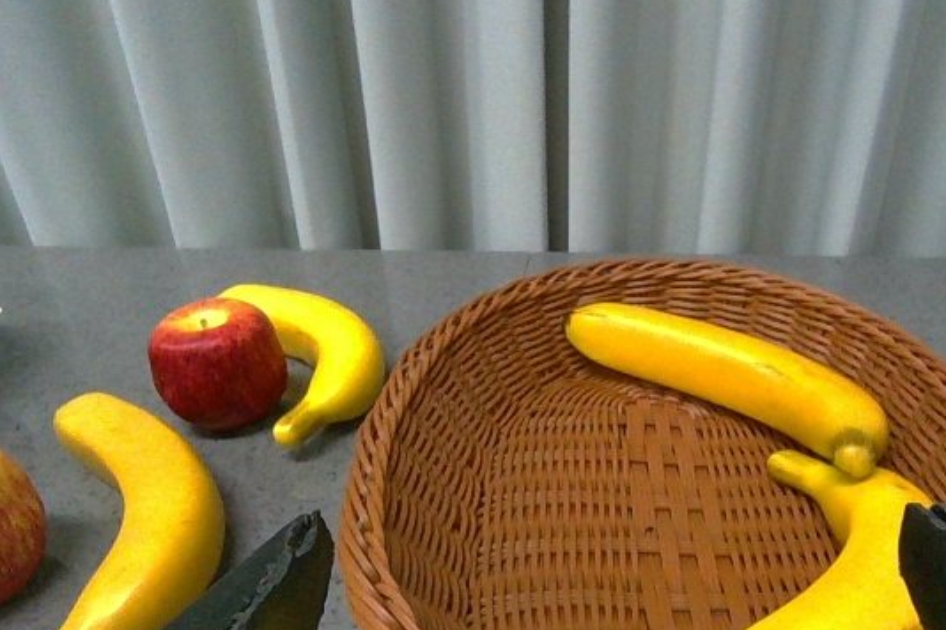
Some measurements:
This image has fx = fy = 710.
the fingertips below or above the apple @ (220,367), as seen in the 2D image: Below.
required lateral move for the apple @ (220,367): Left.
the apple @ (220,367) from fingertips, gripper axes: 17.3 cm left, then 11.2 cm down, then 23.8 cm forward.
